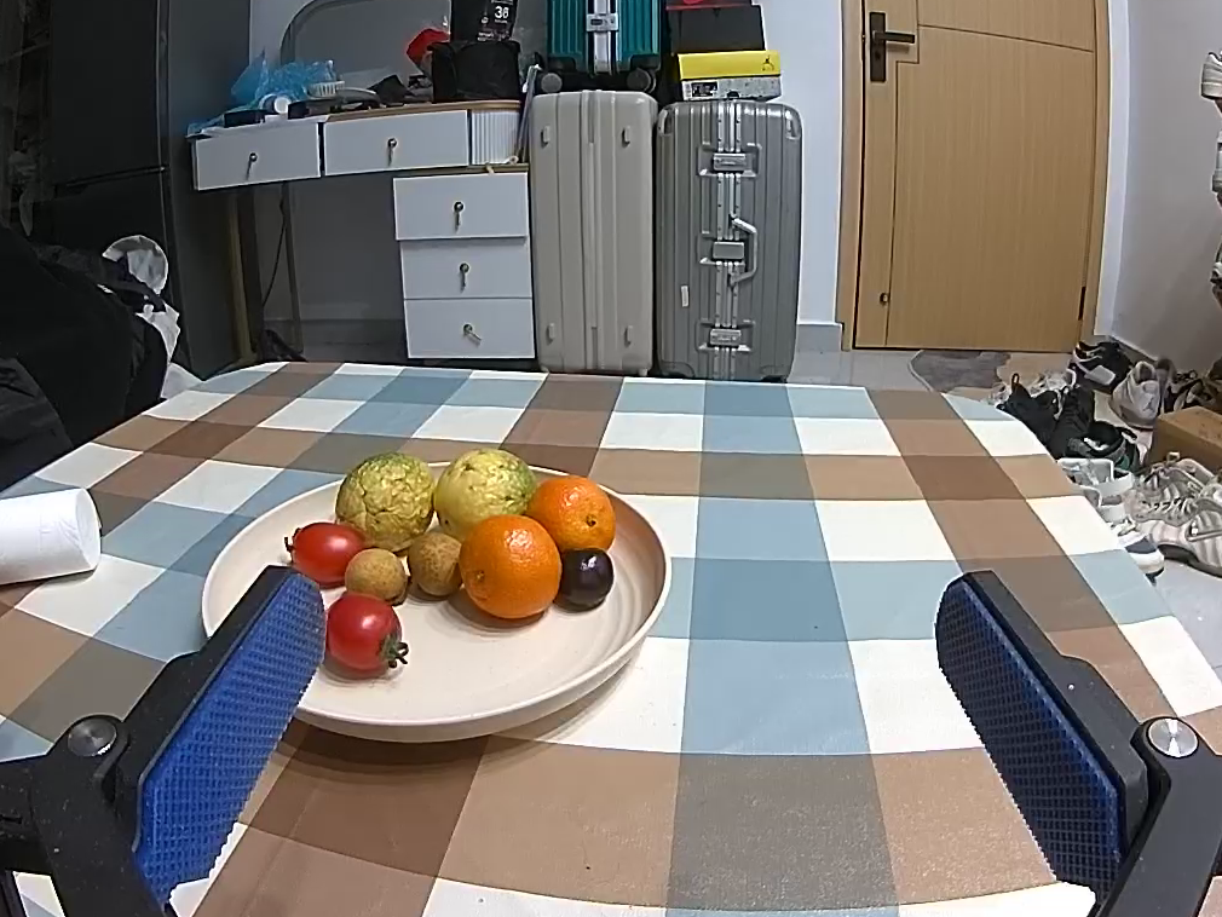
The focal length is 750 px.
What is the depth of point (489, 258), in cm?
178.5
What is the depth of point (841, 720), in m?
0.23
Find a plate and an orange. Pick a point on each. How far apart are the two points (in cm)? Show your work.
Plate: pixel (478, 675), depth: about 25.6 cm
Orange: pixel (512, 565), depth: about 27.6 cm
Offset across the image: about 4.0 cm
Depth offset = 27.6 - 25.6 = 2.0 cm
Total distance = sqrt(offset across the image^2 + depth offset^2) = sqrt(4.0^2 + 2.0^2) = 4.5 cm
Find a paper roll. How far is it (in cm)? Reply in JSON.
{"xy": [49, 532], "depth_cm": 27.6}
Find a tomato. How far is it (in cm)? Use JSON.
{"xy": [364, 632], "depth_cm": 24.5}
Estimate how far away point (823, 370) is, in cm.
206.9
